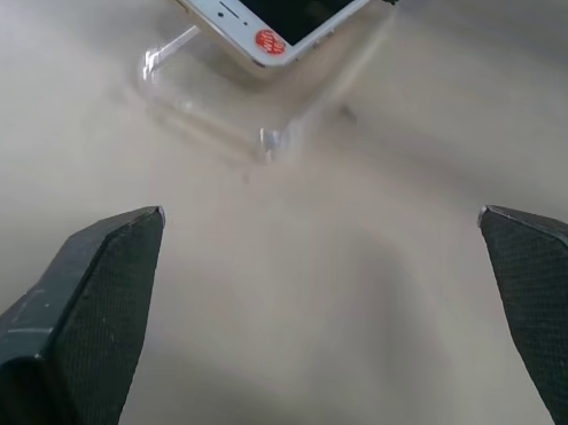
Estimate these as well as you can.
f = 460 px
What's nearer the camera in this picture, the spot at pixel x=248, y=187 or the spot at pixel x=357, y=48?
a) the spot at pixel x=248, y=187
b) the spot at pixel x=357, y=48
a) the spot at pixel x=248, y=187
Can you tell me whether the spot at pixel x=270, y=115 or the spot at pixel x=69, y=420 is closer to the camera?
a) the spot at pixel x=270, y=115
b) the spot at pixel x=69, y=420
b) the spot at pixel x=69, y=420
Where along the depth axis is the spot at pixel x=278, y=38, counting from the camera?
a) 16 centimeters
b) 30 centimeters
a) 16 centimeters
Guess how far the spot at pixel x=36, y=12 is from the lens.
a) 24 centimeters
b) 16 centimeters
b) 16 centimeters
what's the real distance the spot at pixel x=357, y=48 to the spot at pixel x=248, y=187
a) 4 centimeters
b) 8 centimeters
b) 8 centimeters
